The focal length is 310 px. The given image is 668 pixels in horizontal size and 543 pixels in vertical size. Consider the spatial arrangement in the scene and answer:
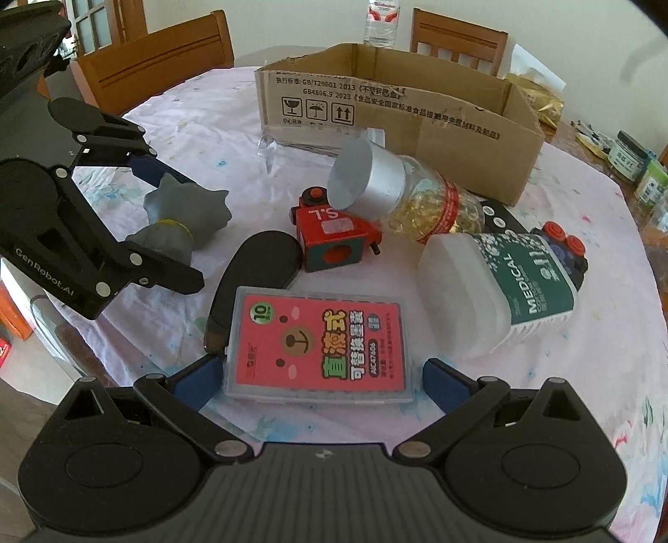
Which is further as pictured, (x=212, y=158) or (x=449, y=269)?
(x=212, y=158)

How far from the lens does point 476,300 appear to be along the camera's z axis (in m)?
0.130

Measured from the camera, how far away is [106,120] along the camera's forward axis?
154mm

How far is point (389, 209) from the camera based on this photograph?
5.60 inches

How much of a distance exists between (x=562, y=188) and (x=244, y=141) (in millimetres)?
358

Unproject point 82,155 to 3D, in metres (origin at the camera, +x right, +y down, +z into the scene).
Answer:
(-0.146, -0.079, 0.132)

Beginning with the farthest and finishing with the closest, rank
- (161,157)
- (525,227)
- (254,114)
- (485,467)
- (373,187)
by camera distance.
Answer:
(254,114) → (161,157) → (525,227) → (373,187) → (485,467)

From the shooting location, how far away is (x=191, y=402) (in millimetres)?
100

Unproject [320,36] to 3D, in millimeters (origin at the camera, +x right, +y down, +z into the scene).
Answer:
(-12, -1148, 1084)

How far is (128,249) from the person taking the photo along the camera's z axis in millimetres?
121

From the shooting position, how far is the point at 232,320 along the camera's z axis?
14.4 cm

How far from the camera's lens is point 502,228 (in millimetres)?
205

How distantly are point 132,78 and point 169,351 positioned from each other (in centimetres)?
60.1

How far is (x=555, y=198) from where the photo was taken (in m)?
0.251

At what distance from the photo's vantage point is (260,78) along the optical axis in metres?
0.227

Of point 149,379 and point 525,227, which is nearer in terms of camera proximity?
point 149,379

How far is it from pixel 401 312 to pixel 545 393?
3.62 inches

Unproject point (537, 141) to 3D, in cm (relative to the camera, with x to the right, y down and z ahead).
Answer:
(15.9, -10.8, 17.2)

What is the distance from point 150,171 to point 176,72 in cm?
54.6

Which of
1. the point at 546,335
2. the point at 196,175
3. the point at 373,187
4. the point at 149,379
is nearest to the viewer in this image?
the point at 149,379

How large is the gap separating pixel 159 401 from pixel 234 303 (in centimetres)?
8.1
